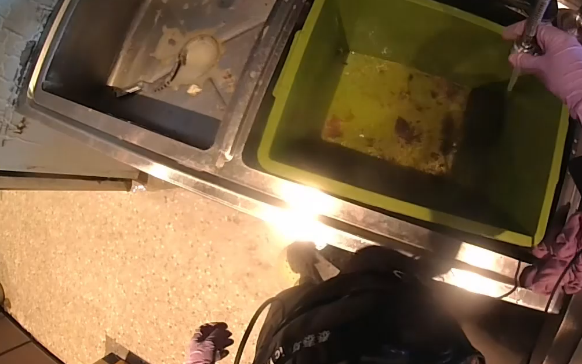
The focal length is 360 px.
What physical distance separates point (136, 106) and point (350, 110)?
0.54 m

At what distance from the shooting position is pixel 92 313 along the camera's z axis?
139.6 centimetres

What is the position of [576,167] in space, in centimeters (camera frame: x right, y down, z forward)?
(30.9, -1.8, 29.9)

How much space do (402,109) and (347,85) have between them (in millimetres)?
130

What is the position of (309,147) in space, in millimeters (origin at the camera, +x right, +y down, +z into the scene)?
(39, -74, 771)

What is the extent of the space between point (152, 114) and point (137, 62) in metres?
0.15

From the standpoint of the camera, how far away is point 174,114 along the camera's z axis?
835mm

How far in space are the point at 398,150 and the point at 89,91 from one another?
2.715 feet

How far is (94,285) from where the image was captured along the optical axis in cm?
140.9

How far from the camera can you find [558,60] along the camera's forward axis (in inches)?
11.17

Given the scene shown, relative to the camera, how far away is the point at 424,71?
0.72m

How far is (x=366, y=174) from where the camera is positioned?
0.75 metres

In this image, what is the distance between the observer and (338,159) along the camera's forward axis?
0.76m

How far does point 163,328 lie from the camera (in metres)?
1.33

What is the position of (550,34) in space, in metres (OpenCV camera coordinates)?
(0.276, -0.169, 0.292)

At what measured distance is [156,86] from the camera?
2.745ft
